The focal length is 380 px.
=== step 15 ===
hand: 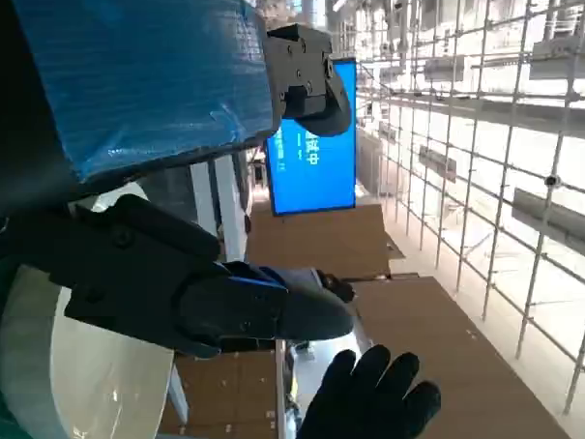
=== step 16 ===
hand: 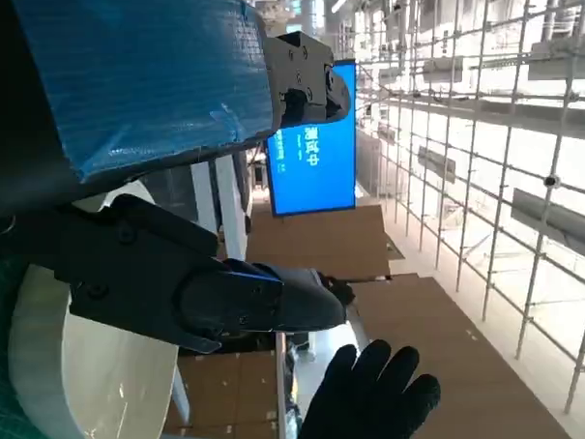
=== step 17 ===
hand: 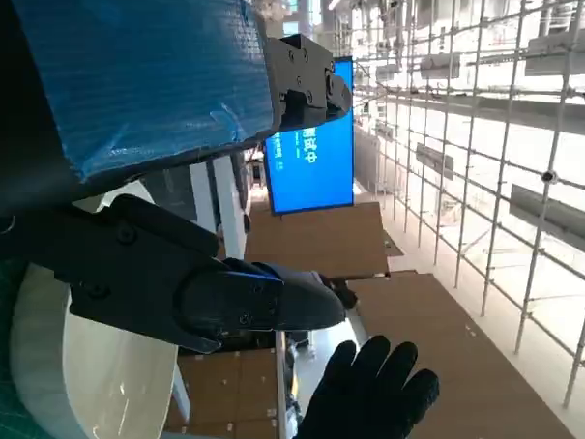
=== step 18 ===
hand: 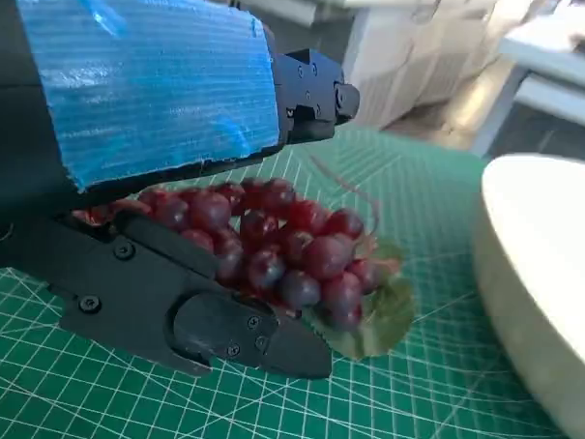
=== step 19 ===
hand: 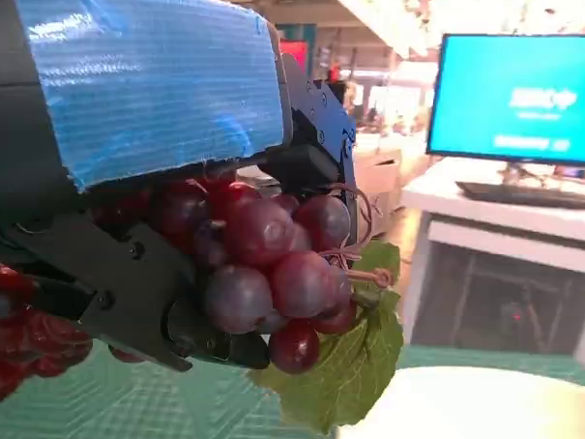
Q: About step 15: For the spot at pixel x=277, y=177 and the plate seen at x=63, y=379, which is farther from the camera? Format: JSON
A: {"value": "spot at pixel x=277, y=177"}
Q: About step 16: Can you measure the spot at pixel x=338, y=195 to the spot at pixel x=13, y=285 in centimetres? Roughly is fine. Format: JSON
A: {"value_cm": 135}
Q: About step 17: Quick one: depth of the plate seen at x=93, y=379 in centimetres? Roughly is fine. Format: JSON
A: {"value_cm": 34}
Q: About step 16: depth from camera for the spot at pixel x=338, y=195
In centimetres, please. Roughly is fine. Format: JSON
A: {"value_cm": 155}
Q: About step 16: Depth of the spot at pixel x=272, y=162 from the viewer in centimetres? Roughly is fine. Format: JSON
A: {"value_cm": 149}
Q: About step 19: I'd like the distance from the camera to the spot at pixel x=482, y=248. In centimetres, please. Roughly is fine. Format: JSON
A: {"value_cm": 109}
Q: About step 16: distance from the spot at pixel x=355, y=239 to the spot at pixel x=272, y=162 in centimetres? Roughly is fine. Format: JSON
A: {"value_cm": 259}
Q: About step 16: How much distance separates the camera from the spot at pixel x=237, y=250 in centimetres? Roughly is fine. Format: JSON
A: {"value_cm": 142}
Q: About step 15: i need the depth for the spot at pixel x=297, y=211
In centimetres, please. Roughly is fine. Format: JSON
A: {"value_cm": 156}
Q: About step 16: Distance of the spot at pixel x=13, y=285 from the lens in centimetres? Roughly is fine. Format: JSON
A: {"value_cm": 25}
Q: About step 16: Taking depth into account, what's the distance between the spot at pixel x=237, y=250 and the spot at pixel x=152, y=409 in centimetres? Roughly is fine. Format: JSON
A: {"value_cm": 104}
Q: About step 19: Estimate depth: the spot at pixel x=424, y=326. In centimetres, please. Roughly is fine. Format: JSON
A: {"value_cm": 139}
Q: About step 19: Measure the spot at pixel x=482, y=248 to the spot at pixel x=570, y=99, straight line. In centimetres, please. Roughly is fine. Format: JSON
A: {"value_cm": 49}
